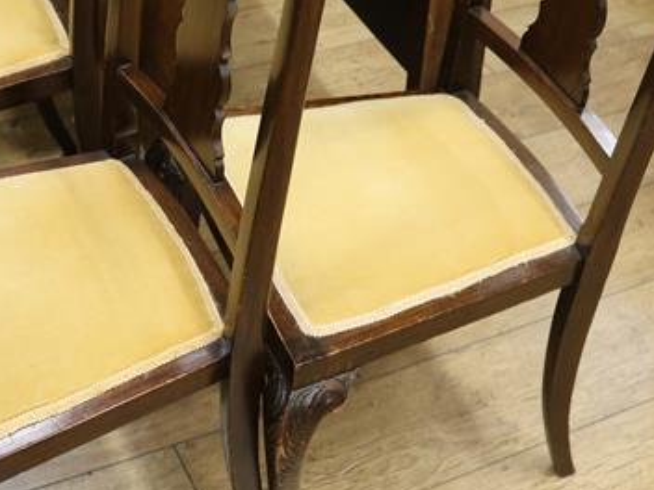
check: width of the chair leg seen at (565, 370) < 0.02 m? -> no
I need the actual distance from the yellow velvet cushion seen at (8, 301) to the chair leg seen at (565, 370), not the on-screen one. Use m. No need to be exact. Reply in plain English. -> It comes to 0.8 m.
